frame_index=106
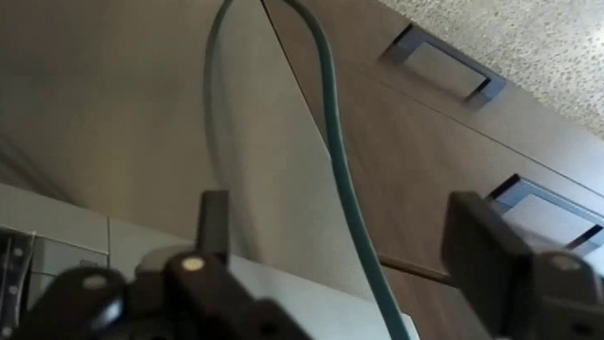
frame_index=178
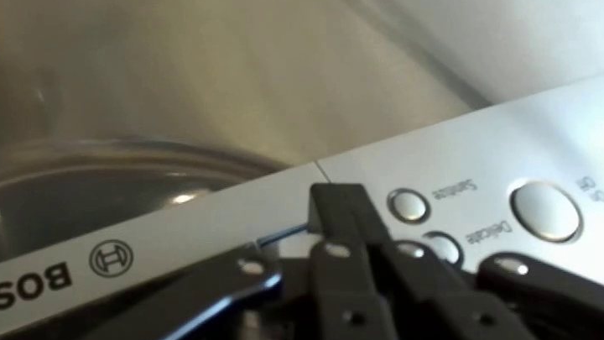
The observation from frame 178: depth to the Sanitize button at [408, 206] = 187 millimeters
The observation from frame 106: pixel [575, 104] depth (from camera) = 1368 millimeters
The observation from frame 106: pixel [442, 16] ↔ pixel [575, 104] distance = 424 millimeters
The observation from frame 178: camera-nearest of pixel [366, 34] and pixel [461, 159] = Pixel [461, 159]
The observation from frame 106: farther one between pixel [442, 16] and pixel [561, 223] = Pixel [442, 16]
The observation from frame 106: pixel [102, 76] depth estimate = 344 millimeters
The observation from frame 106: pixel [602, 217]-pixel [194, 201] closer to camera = Pixel [194, 201]
